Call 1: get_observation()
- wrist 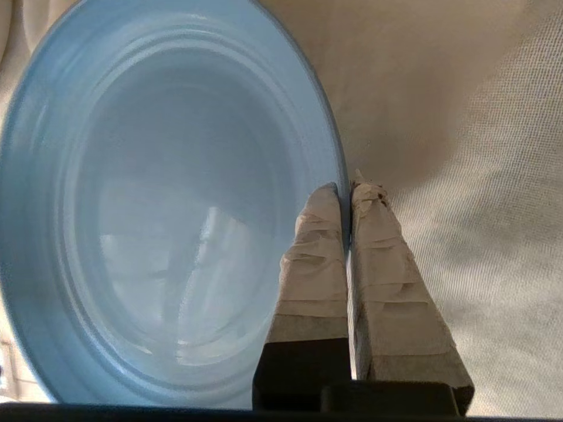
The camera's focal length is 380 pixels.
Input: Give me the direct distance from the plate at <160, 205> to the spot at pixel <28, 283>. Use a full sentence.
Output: A string stretched from the plate at <160, 205> to the spot at pixel <28, 283> would measure 3.5 in.
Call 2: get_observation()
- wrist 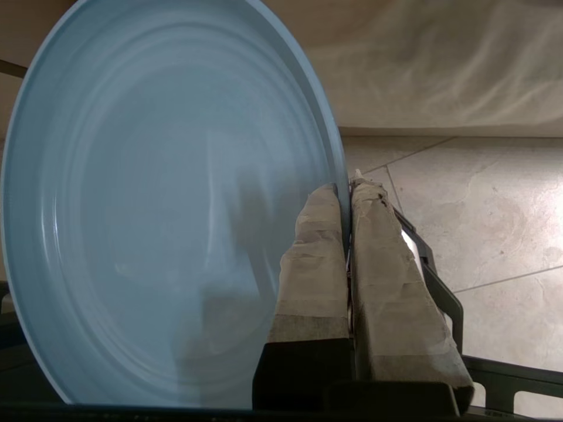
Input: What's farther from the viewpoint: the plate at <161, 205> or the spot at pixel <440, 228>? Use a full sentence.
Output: Out of the plate at <161, 205> and the spot at pixel <440, 228>, the one further from the camera is the spot at pixel <440, 228>.
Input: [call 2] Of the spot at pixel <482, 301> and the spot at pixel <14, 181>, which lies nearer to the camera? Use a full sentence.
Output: In the comparison between the spot at pixel <482, 301> and the spot at pixel <14, 181>, the closer to the camera is the spot at pixel <14, 181>.
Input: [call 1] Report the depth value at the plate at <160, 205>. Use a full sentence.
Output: The z-distance from the camera to the plate at <160, 205> is 7.7 in.
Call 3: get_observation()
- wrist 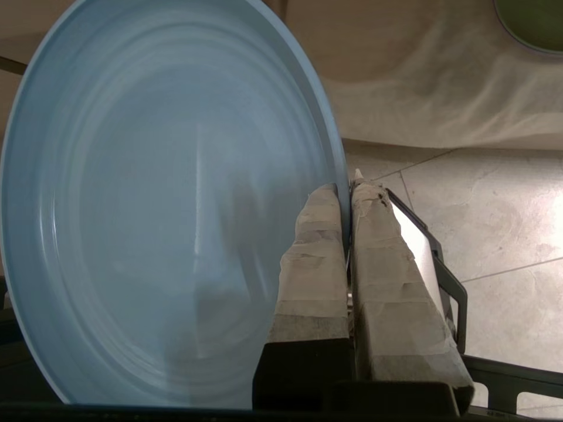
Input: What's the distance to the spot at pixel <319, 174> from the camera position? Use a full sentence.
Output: The camera sees the spot at pixel <319, 174> at a depth of 6.1 in.
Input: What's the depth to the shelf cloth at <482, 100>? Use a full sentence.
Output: The distance between the lens and the shelf cloth at <482, 100> is 20.3 in.
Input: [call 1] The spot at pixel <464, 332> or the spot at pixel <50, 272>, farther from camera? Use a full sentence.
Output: As for the spot at pixel <464, 332> and the spot at pixel <50, 272>, the farther away is the spot at pixel <50, 272>.
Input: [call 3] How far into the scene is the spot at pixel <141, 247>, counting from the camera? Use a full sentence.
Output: The spot at pixel <141, 247> appears at a camera distance of 8.1 in.
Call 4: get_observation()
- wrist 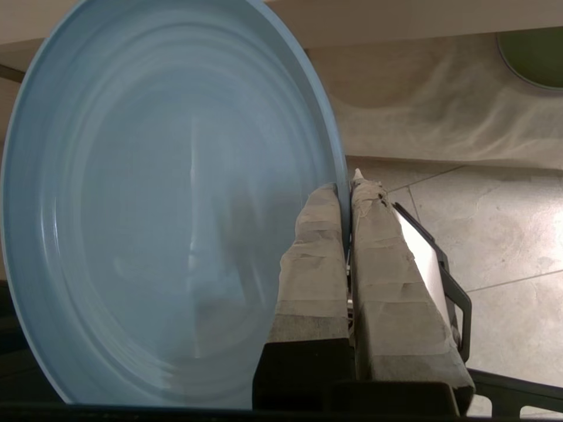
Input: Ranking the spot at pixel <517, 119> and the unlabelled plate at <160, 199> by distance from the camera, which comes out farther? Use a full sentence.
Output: Out of the spot at pixel <517, 119> and the unlabelled plate at <160, 199>, the one further from the camera is the spot at pixel <517, 119>.
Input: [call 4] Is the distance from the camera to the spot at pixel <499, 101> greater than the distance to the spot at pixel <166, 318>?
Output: Yes.
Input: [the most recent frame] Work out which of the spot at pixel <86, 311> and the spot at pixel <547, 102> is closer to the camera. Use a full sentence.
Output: Checking the spot at pixel <86, 311> against the spot at pixel <547, 102>, the one with less depth is the spot at pixel <86, 311>.
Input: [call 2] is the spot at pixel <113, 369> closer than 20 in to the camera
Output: Yes.
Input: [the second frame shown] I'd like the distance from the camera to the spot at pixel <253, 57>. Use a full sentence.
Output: Seen from the camera, the spot at pixel <253, 57> lies at a depth of 6.4 in.
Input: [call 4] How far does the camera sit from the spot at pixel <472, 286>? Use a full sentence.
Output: The camera is separated from the spot at pixel <472, 286> by 38.2 in.
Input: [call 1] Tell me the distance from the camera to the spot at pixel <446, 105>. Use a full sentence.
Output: In camera coordinates, the spot at pixel <446, 105> has a depth of 4.9 in.
